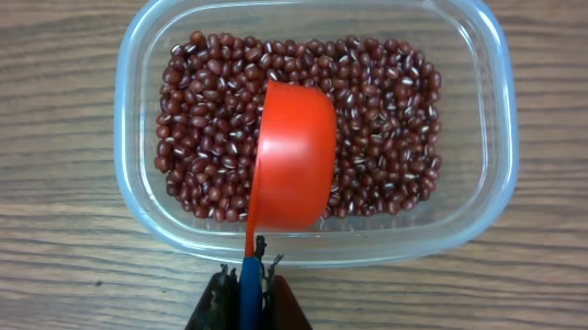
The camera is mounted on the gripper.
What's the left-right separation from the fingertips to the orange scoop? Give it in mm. For the orange scoop: 12 millimeters to the right.
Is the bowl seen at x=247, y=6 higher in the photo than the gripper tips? Yes.
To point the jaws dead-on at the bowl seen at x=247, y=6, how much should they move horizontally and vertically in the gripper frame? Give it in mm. The in-plane displacement from the gripper axis to the bowl seen at x=247, y=6 amounts to 6 millimeters to the left and 69 millimeters up.
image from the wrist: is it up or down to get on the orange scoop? Should be up.
